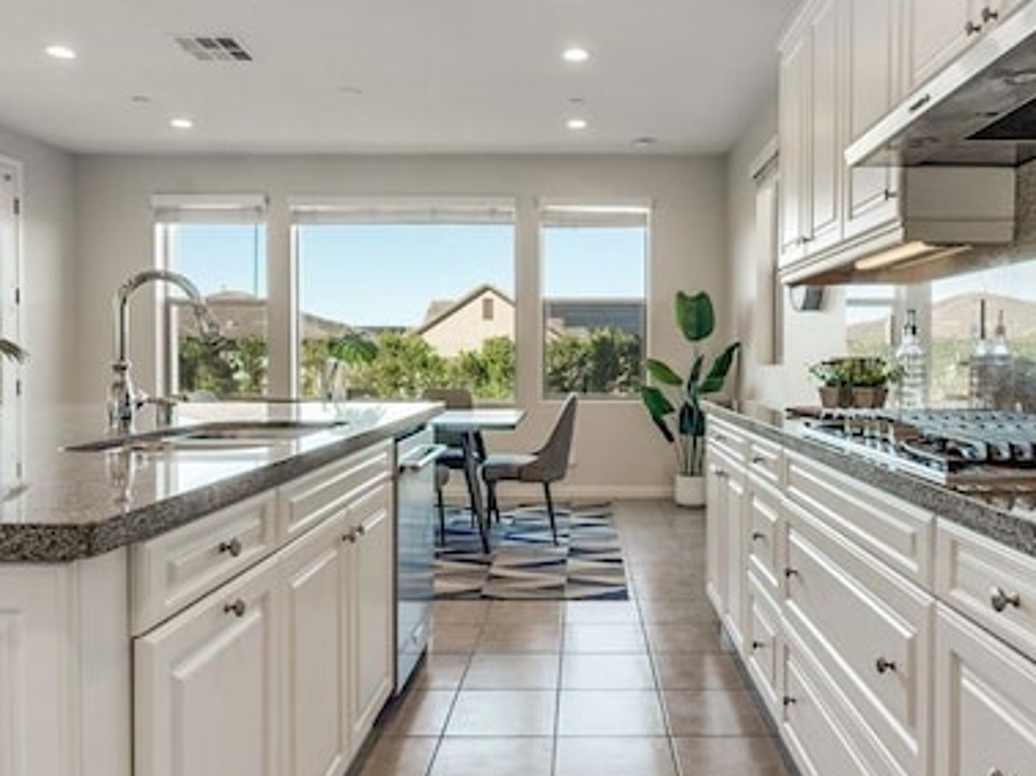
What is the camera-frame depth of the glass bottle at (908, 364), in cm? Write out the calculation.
Edges: (911, 309), (910, 407)
Actual size across the view ≈ 35.2 cm
Size in pixels = √((911 - 910)² + (407 - 309)²) = 98 px
Focal length ≈ 870 px
Distance from the camera = focal length × actual size / size in pixels = 870 × 35.2 / 98 = 312.5 cm
